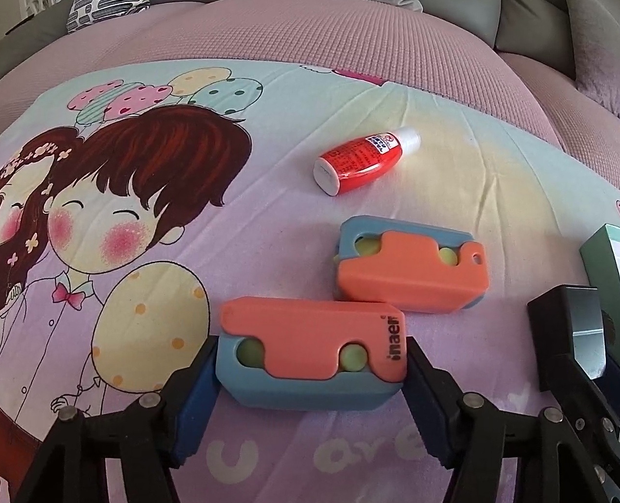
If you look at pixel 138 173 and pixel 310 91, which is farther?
pixel 310 91

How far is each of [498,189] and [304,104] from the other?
0.150m

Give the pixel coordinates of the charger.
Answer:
[575, 319]

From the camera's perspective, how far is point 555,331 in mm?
104

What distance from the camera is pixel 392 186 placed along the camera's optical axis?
164mm

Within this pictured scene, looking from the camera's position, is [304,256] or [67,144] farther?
[67,144]

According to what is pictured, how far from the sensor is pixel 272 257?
136 mm

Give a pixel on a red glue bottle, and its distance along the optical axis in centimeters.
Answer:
(366, 159), 15.2 centimeters

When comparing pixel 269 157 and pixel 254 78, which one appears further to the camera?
pixel 254 78

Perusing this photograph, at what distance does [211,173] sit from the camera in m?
0.159

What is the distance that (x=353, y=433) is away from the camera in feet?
0.329

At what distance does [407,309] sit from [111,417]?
0.385ft

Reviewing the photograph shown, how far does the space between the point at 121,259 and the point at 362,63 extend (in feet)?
0.973

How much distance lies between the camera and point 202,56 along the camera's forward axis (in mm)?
287

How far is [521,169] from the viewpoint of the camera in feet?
0.610

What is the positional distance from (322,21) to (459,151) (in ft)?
1.057

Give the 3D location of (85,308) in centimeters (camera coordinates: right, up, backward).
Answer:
(-11.4, -2.7, -11.9)

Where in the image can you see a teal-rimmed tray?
(597,251)

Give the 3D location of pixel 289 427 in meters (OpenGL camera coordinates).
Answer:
(-0.008, -0.067, -0.100)

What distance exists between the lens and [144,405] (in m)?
0.068
